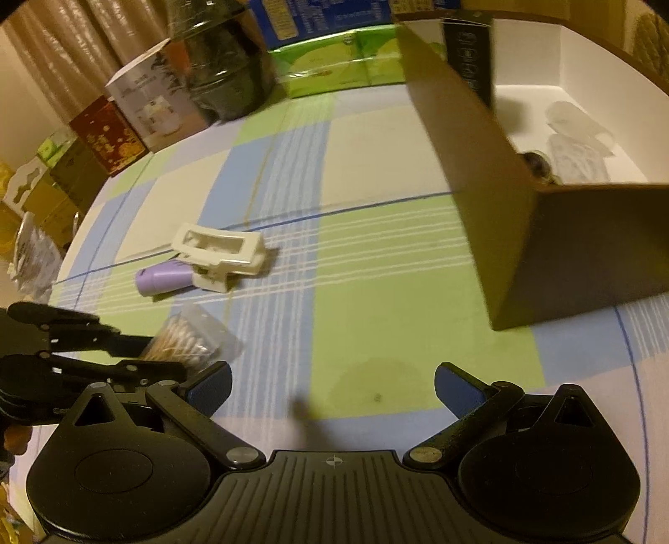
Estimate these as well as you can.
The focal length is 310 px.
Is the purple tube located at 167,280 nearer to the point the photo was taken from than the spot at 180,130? Yes
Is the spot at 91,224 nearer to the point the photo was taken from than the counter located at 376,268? No
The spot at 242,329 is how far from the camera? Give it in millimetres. 230 mm
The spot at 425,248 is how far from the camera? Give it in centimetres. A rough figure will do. 22 cm
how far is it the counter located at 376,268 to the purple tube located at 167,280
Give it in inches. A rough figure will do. 7 in
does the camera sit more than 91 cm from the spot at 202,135 No
